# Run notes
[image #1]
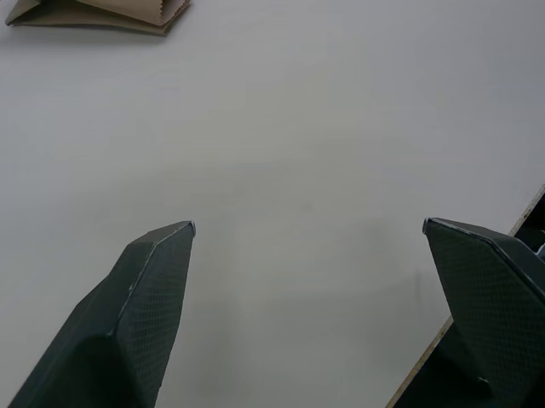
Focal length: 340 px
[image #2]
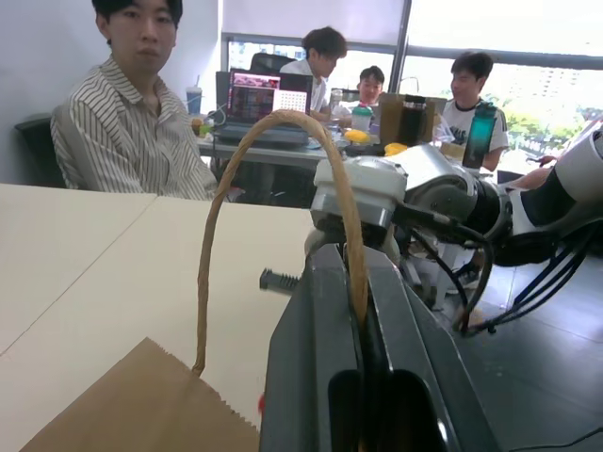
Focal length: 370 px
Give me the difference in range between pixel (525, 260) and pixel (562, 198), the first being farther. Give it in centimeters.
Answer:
Close to 5.0 cm.
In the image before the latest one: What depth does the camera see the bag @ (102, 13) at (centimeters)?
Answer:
That's 23.0 cm.
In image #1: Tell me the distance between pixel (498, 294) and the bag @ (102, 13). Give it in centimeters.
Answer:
Looks like 27.5 cm.
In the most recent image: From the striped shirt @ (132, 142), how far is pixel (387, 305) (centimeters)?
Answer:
93.8 cm or so.
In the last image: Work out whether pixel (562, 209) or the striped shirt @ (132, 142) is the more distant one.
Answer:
The farther one is the striped shirt @ (132, 142).
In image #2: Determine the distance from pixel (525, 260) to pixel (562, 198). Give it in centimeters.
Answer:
They're about 7.7 cm apart.
